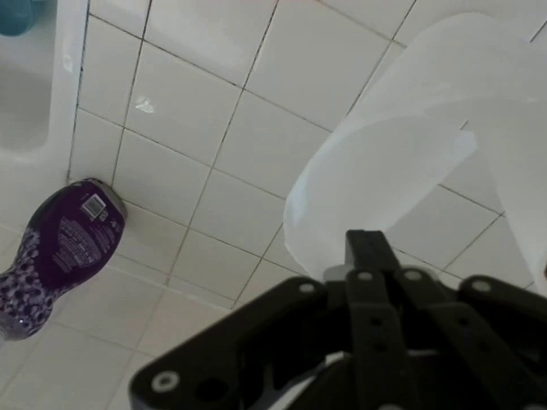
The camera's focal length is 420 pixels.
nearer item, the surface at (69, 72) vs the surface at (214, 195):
The surface at (69, 72).
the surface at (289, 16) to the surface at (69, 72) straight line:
9.8 inches.
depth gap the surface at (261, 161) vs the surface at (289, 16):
4.0 inches.
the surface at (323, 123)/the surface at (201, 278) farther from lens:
The surface at (201, 278).
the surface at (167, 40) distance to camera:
16.9 inches.
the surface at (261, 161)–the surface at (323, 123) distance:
3.5 inches.
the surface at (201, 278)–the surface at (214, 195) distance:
6.5 inches.
